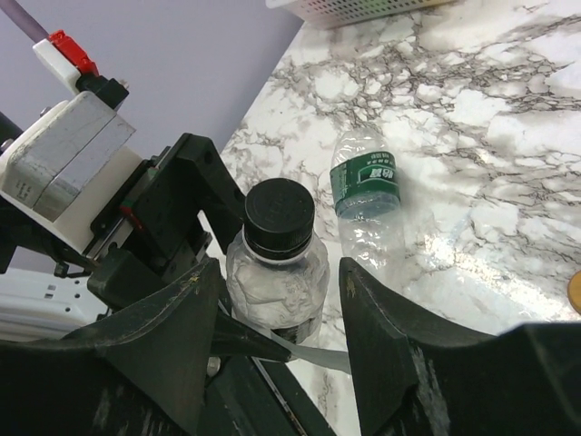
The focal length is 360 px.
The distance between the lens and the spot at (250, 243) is 156 mm.
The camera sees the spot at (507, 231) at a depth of 312 mm.
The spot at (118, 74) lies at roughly 607 mm from the camera.
